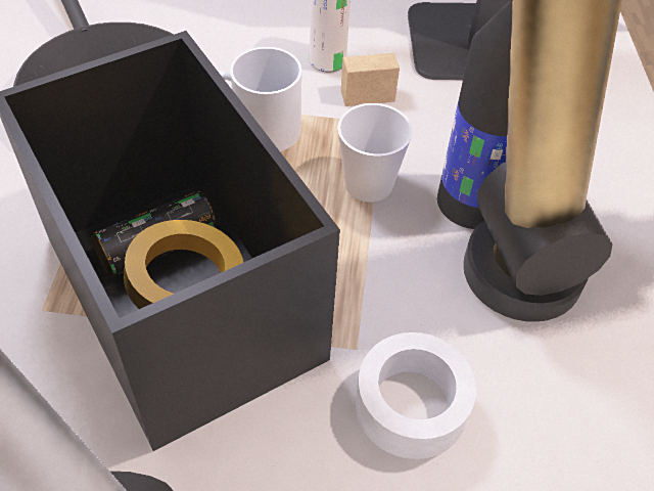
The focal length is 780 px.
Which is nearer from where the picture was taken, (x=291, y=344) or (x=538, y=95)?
(x=538, y=95)

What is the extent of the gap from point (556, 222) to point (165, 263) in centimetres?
42.9

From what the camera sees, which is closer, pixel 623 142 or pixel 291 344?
pixel 291 344

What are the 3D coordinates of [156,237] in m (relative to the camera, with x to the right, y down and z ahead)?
(-0.166, -0.007, 0.766)

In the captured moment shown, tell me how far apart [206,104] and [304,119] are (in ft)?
0.831

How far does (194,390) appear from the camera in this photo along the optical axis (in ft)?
2.346

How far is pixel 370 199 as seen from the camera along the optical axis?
95.8cm

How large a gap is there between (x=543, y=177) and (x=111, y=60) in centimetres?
42.8

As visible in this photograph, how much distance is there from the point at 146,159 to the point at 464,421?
45.1cm

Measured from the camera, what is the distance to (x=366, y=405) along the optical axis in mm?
744

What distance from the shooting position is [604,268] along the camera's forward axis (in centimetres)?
91.3

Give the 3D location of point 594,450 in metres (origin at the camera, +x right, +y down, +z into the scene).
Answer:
(0.264, 0.202, 0.776)

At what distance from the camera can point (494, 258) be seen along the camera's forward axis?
0.872 m

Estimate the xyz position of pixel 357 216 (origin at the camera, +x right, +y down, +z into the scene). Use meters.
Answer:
(0.036, -0.035, 0.947)

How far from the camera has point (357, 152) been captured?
34.82 inches

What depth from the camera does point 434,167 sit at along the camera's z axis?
3.286 ft

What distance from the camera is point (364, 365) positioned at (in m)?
0.770

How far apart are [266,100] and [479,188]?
0.276 m

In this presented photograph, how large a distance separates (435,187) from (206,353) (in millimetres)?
419

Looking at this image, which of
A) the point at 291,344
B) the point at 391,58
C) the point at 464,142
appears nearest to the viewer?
the point at 291,344

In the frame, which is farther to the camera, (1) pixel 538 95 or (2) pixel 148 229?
(2) pixel 148 229

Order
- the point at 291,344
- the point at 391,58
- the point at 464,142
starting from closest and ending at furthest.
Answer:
the point at 291,344
the point at 464,142
the point at 391,58

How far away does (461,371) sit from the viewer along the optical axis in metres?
0.769
